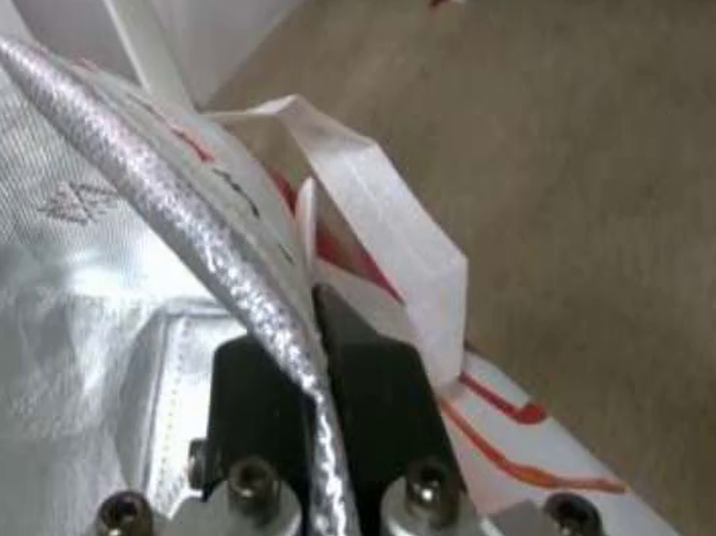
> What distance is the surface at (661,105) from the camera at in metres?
0.817
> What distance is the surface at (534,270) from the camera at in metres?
0.751
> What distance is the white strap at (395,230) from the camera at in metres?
0.216
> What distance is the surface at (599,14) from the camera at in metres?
0.962
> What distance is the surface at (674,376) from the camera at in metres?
0.617
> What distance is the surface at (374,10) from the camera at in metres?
1.272
